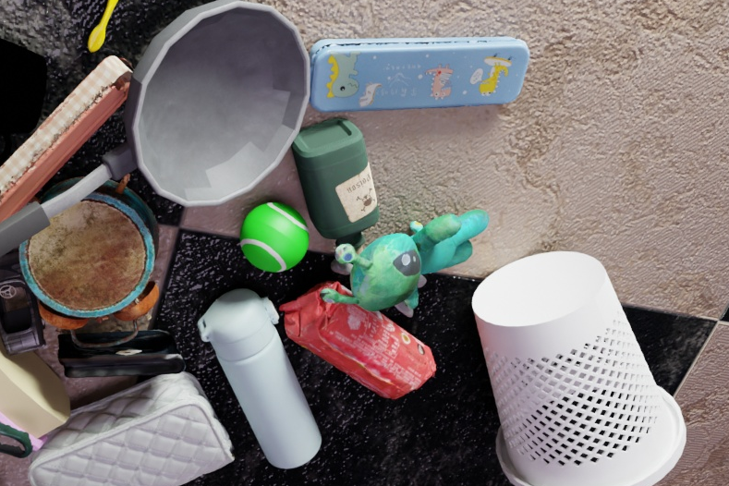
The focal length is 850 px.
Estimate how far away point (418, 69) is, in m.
0.75
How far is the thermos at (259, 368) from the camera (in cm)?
87.1
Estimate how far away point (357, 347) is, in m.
0.82
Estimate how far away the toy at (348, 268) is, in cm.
86.4
